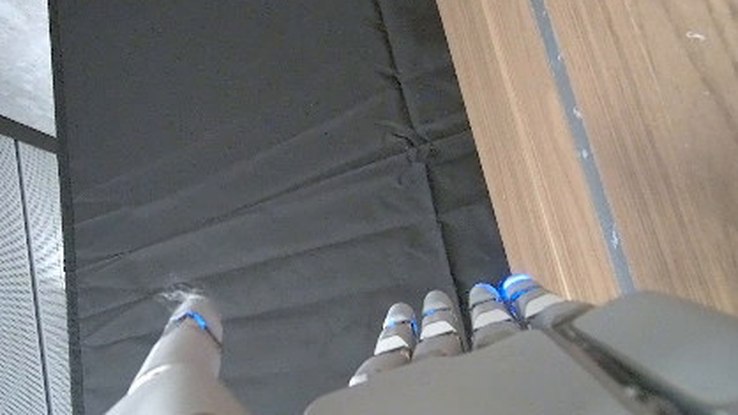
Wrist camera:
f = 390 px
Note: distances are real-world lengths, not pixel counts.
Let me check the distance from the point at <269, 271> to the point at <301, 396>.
Just about 20.7 centimetres.
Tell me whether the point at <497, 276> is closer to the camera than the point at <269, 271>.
yes
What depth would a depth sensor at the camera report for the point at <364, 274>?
Depth: 63.9 centimetres.
